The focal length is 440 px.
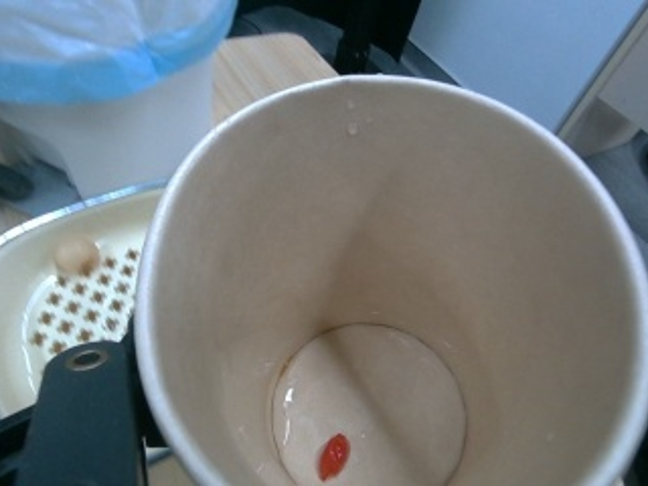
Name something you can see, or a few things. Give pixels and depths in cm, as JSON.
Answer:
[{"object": "cup", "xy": [383, 231], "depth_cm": 12.8}]

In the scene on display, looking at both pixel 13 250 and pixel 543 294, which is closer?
pixel 543 294

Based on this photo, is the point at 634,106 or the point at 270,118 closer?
the point at 270,118

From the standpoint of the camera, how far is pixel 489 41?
1.53 metres

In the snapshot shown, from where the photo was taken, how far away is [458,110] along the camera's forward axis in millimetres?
87

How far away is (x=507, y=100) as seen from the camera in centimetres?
155.7

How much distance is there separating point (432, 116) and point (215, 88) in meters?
0.50

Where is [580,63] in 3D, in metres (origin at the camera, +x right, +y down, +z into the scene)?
(0.764, -0.535, 1.302)

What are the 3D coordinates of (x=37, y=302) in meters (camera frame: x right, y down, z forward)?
(-0.148, 0.031, 0.226)

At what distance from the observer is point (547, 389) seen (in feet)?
0.27

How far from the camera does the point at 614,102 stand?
1268mm

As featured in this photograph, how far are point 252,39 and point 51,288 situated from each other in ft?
1.66

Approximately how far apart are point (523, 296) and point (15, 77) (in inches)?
12.05

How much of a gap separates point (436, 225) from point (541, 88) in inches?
61.53

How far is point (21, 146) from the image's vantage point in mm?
374

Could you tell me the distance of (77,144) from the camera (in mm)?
332

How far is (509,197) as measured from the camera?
0.09 metres

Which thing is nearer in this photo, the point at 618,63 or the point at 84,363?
the point at 84,363
